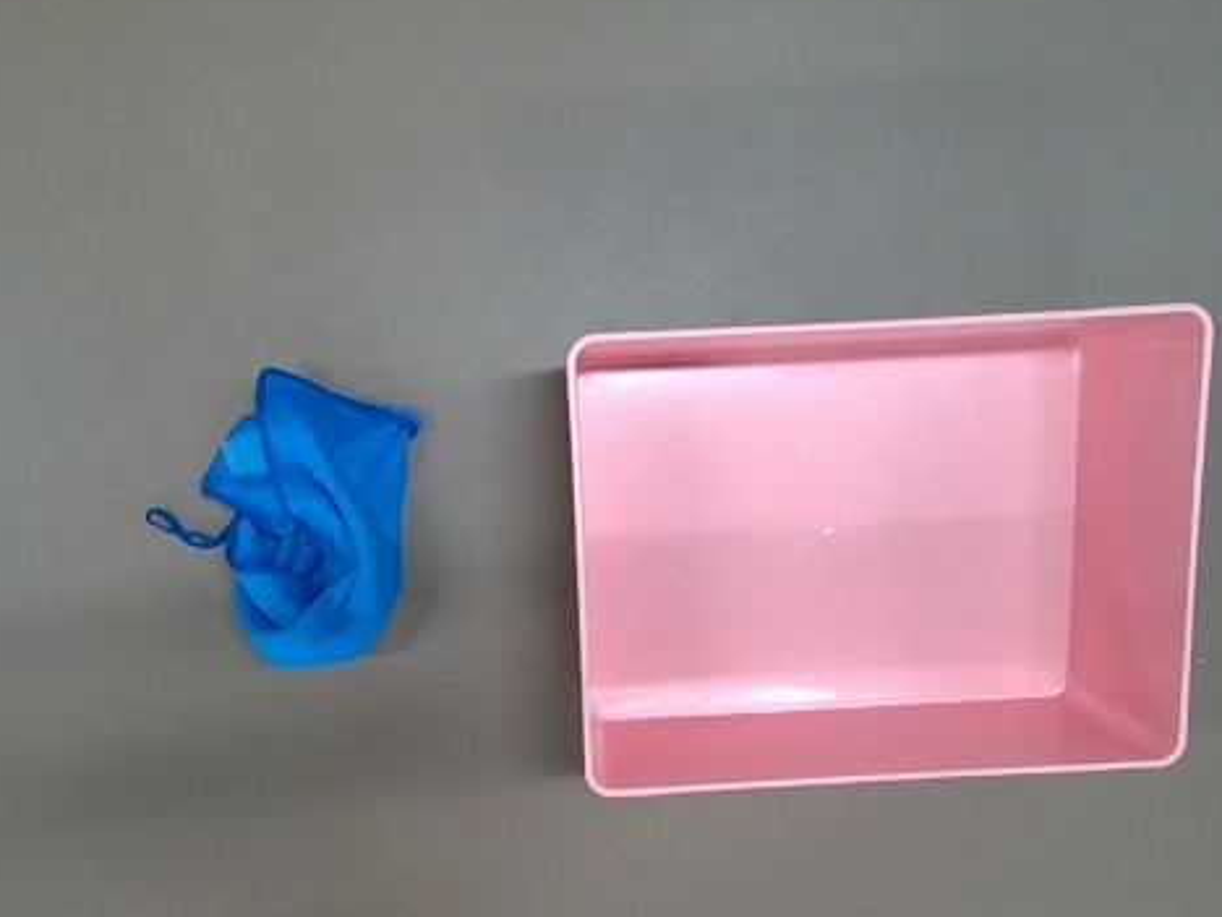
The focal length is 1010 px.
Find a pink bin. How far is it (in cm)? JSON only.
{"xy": [886, 549], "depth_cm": 61.5}
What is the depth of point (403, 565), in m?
0.621
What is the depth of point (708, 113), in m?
0.571
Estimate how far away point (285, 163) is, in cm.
57.9
